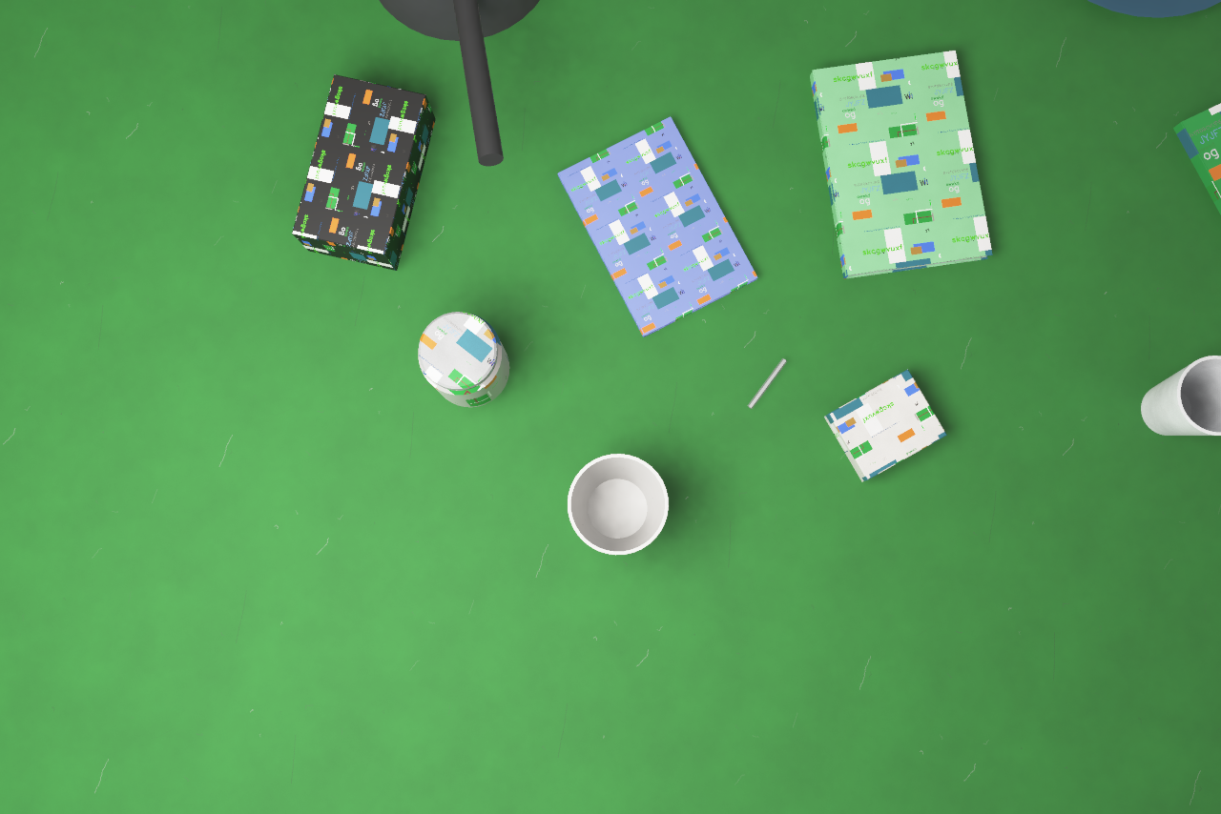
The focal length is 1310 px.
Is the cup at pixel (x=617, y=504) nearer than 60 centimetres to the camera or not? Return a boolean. False
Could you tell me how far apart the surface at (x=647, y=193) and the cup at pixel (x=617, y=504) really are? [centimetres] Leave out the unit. 30
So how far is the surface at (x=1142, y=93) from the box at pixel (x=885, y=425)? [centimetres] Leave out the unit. 42
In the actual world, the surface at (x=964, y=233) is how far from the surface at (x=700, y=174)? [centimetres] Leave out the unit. 26
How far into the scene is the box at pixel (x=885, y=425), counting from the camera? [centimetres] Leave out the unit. 121
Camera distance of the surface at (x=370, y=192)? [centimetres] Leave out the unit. 120
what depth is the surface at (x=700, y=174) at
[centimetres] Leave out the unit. 126
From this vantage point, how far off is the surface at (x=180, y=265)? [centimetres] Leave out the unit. 126
